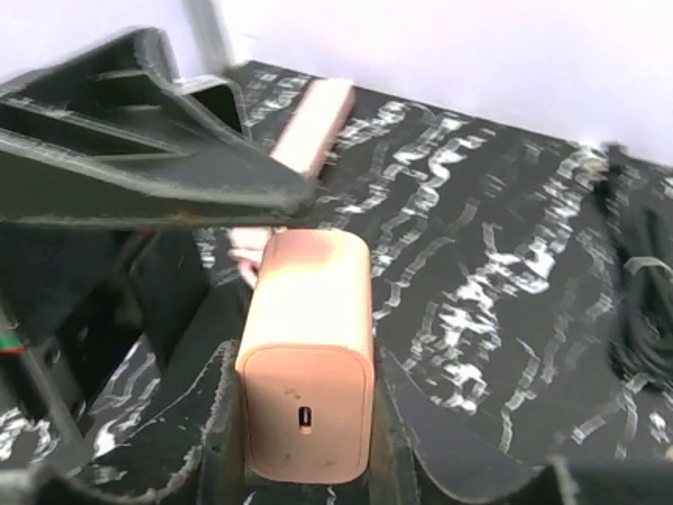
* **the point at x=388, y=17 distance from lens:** 71.5cm
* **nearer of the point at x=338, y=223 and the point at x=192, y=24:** the point at x=338, y=223
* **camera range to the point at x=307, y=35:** 80.7cm
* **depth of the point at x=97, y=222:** 12.8cm
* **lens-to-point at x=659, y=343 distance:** 46.3cm
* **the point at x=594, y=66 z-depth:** 60.4cm
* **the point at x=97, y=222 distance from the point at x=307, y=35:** 73.3cm
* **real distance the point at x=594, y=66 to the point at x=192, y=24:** 54.3cm
